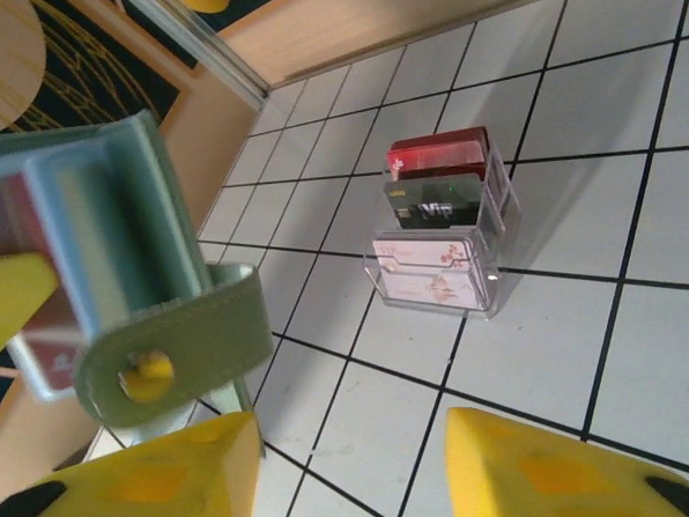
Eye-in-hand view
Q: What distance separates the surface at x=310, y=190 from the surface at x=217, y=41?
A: 40.3 cm
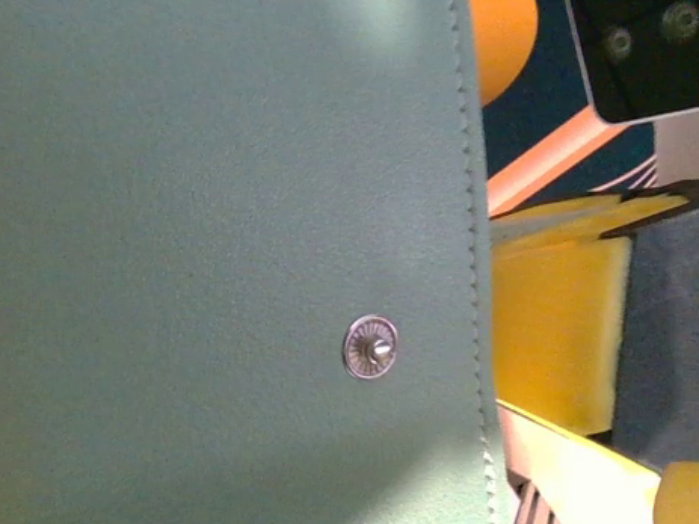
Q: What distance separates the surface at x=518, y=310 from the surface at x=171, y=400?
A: 6.1 cm
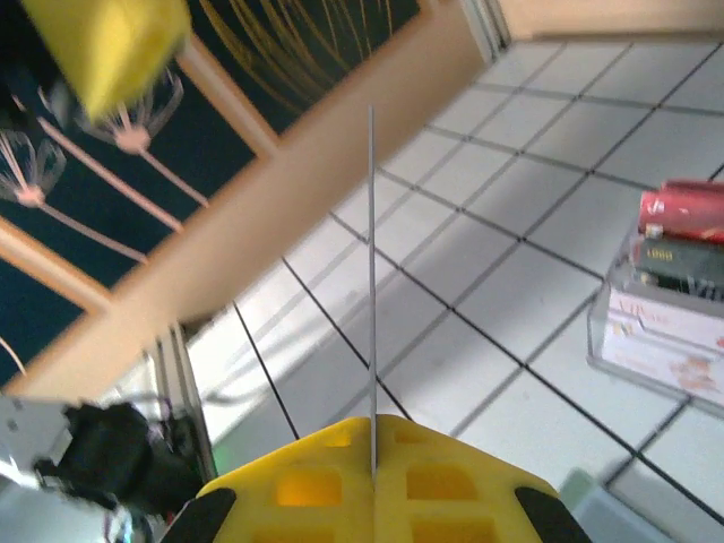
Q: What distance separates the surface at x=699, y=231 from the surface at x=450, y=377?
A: 21.3 cm
